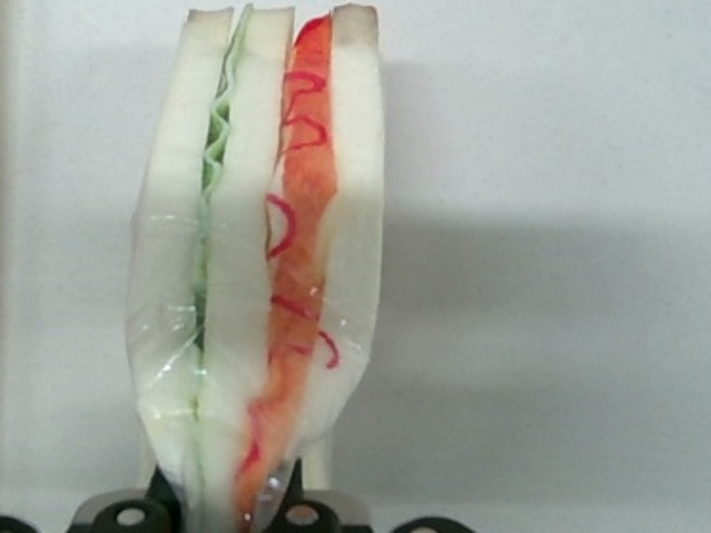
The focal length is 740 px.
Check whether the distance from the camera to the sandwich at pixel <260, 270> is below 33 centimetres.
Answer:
Yes.
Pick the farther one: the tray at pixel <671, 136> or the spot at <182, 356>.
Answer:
The tray at pixel <671, 136> sits farther back.
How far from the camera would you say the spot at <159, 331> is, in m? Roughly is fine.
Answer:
I'd estimate 0.13 metres.
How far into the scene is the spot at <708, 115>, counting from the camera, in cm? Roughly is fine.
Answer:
About 24 centimetres from the camera.
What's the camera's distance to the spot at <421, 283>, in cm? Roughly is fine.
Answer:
Approximately 25 centimetres.
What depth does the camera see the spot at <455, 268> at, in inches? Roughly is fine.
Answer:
The depth is 10 inches.
